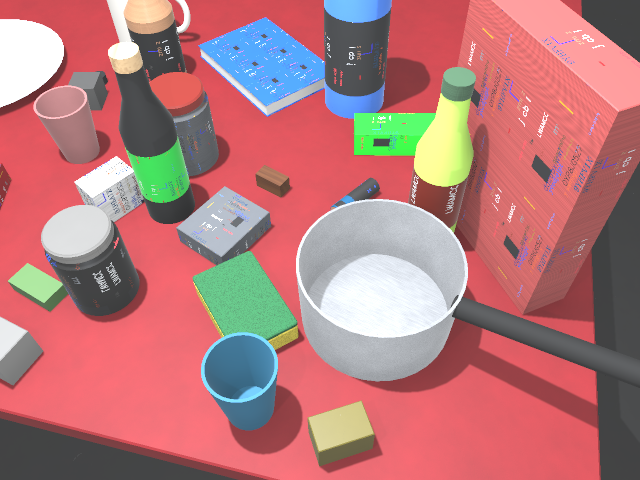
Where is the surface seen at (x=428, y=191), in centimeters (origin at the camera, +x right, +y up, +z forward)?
(11.6, 5.2, 64.4)

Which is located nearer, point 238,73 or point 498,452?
point 498,452

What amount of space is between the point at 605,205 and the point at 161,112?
45.5 centimetres

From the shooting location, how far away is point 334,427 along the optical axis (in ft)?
1.800

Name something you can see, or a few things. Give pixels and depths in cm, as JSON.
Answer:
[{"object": "jar", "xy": [189, 118], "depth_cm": 73.0}, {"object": "block", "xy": [272, 181], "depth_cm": 76.9}]

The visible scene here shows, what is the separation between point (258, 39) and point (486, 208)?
508 millimetres

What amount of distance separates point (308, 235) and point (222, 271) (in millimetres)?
114

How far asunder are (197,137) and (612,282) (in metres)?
1.400

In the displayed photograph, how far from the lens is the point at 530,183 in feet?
1.880

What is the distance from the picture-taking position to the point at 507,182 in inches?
23.99

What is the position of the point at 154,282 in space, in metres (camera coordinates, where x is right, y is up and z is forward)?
(-0.193, -0.050, 0.700)

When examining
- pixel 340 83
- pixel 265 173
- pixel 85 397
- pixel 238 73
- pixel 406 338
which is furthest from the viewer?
pixel 238 73

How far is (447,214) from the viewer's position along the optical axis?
669 millimetres

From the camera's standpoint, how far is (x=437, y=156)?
1.995ft

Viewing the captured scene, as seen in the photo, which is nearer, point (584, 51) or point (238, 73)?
point (584, 51)

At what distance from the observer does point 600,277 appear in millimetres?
1726

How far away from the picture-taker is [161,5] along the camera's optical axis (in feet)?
2.743

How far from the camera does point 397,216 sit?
66.0 centimetres
